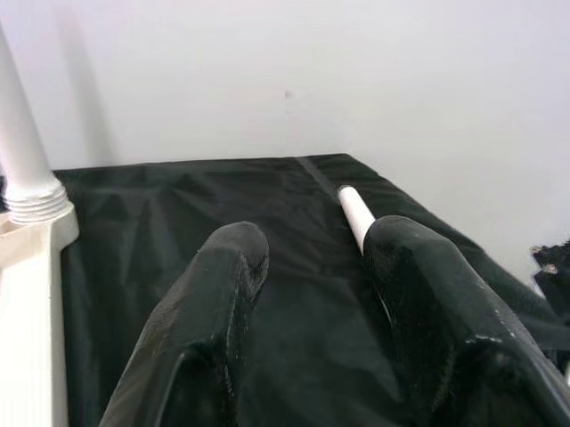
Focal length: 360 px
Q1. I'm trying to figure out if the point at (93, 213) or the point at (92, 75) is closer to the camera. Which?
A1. The point at (93, 213) sits closer.

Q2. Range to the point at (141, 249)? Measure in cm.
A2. Looks like 34.4 cm.

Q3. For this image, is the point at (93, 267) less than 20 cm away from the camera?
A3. no

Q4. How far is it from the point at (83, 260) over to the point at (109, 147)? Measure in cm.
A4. 24.2 cm

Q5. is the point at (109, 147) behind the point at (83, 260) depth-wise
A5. yes

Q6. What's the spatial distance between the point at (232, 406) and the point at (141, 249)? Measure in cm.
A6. Somewhere around 31.0 cm.

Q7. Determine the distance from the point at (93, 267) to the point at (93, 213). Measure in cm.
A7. Around 10.7 cm, point to point.

